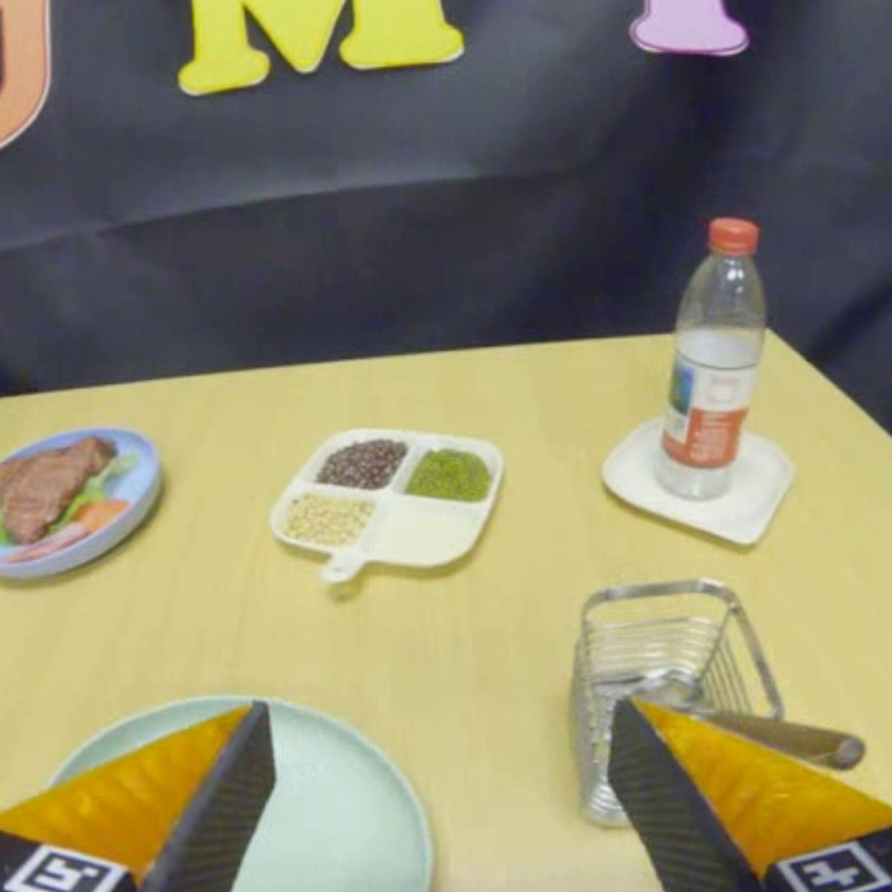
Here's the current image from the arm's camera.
The white divided dish has a width of 16.4 cm.
The nearer to the camera, of the pale green plate at x=345, y=863 and the white coaster, is the pale green plate.
The direct distance between the blue plate at x=130, y=485 and the white coaster at x=746, y=508 works out to 49.4 cm.
